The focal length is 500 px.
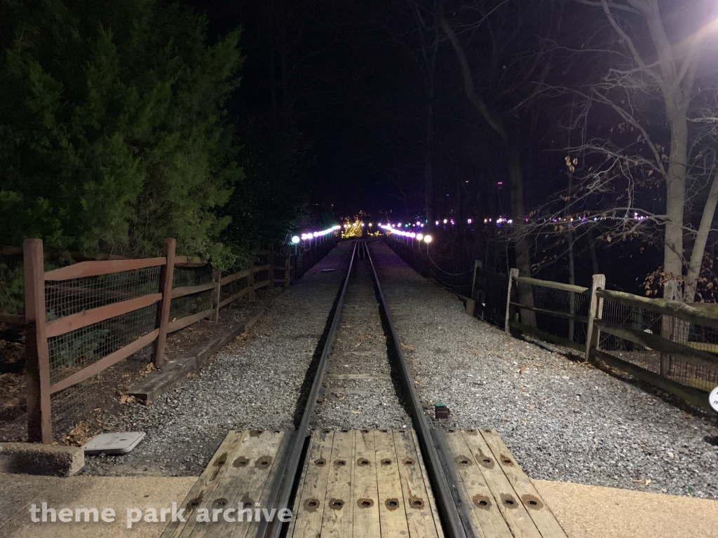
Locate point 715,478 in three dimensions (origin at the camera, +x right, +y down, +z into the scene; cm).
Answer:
(287, 168, 402)

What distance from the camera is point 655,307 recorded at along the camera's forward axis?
6.35 meters

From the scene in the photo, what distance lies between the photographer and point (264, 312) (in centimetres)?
1232

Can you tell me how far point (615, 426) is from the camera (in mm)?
5016

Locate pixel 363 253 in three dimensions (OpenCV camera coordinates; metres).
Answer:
(0.40, -1.37, 43.50)

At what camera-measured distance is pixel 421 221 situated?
1407 inches

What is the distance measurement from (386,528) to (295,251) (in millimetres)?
18068

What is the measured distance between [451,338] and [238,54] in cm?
639

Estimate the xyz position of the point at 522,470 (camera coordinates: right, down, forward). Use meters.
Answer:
(1.30, 1.61, 3.97)

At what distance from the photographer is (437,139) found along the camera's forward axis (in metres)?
28.7

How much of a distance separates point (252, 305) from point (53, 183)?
7058 mm

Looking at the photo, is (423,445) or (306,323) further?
(306,323)

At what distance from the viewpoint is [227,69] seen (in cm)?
876

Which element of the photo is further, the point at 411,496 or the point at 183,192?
the point at 183,192

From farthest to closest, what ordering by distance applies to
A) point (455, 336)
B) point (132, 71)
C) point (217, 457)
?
point (455, 336), point (132, 71), point (217, 457)

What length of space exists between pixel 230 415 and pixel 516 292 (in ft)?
27.6

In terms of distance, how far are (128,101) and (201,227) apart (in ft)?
8.69

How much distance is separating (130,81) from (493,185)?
74.6 feet

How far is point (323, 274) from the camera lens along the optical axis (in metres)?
23.4

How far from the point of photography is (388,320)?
416 inches

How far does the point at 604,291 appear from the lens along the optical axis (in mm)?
7508

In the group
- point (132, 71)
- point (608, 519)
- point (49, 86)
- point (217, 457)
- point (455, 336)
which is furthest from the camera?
point (455, 336)

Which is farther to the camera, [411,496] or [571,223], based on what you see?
[571,223]
